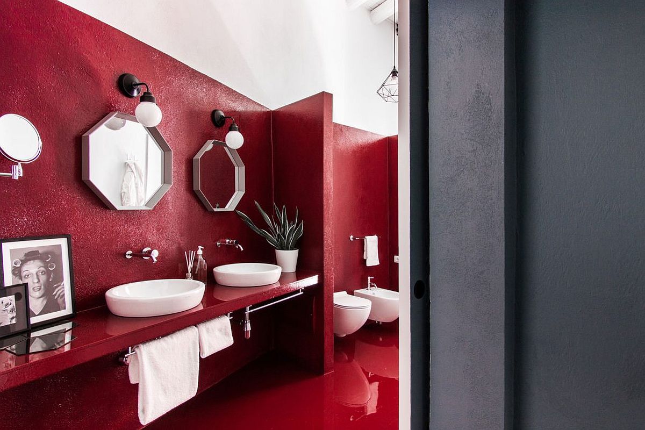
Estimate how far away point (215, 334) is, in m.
1.949
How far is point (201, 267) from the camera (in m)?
2.369
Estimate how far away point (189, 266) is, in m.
2.402
